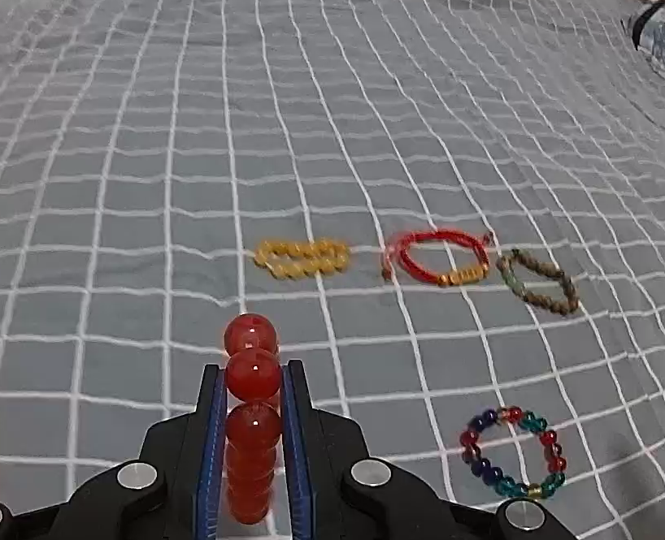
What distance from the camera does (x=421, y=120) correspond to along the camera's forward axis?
1.587 feet

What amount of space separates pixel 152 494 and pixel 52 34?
659 millimetres

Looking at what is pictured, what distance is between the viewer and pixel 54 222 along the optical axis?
0.30 m

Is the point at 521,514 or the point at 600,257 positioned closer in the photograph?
the point at 521,514

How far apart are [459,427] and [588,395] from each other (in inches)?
4.03

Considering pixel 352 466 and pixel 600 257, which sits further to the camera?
pixel 600 257

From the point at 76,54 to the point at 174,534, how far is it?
1.951ft

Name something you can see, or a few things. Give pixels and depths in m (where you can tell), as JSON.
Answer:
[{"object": "bed", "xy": [336, 71], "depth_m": 0.538}, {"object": "yellow bead bracelet", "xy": [304, 258]}, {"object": "red cord bracelet", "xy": [434, 258]}, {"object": "multicoloured bead bracelet", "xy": [515, 457]}, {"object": "red bead bracelet", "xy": [253, 421]}, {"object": "dark brown bead bracelet", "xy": [540, 282]}]

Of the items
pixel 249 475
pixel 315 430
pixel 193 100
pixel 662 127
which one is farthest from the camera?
pixel 662 127

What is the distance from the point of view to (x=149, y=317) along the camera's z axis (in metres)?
0.27

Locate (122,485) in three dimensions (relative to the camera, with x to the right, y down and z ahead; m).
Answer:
(-0.031, 0.034, 0.067)

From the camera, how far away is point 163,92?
0.45 metres

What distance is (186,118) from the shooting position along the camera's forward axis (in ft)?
1.37

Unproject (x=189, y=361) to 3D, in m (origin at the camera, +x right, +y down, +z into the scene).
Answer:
(-0.077, 0.051, 0.262)

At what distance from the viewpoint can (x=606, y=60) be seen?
0.80 metres

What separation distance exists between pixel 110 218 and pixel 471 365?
25.5 cm

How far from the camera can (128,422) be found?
0.23 m

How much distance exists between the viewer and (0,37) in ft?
1.67
